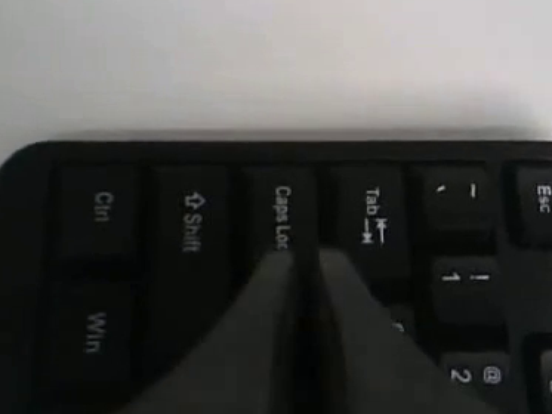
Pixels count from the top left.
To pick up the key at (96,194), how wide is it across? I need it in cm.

1.6 cm

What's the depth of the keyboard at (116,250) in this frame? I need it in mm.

147 mm

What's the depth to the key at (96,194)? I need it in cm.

15.2 cm

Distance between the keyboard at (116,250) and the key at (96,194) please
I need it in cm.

1.3 cm

